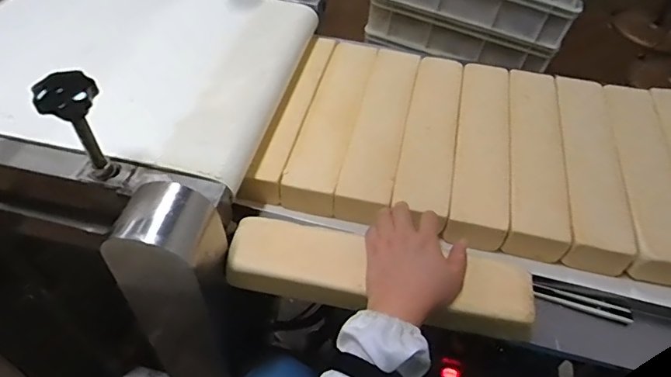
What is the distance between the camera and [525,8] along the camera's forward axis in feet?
4.693

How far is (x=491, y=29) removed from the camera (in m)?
1.524

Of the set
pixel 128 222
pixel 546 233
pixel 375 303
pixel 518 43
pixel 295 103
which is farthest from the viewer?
pixel 518 43

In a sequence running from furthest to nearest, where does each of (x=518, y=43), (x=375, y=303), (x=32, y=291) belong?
(x=518, y=43)
(x=32, y=291)
(x=375, y=303)

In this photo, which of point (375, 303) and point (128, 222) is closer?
point (128, 222)

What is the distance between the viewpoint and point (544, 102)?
30.07 inches

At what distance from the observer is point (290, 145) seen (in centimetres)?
70.5

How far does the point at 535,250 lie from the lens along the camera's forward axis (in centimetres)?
63.3

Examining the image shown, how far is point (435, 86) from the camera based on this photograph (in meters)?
0.797

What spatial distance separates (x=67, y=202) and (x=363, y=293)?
38.7 centimetres

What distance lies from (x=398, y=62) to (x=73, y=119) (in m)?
0.522

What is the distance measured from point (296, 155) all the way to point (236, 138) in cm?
9.6

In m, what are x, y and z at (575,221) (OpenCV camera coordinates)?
(0.309, 0.043, 0.625)

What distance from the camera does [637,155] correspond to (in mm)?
700

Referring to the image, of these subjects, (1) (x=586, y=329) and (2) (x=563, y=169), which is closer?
(1) (x=586, y=329)

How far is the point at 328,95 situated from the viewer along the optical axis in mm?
782

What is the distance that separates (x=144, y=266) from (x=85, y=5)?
56.2cm

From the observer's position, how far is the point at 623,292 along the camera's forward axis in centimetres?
62.5

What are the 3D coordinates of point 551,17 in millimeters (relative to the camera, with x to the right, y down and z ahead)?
(631, -500, 1414)

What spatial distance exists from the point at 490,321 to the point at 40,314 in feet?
2.734

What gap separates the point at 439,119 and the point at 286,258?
335 mm

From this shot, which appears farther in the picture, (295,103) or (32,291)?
(32,291)

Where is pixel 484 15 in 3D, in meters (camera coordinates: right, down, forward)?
(0.464, -0.537, 1.505)
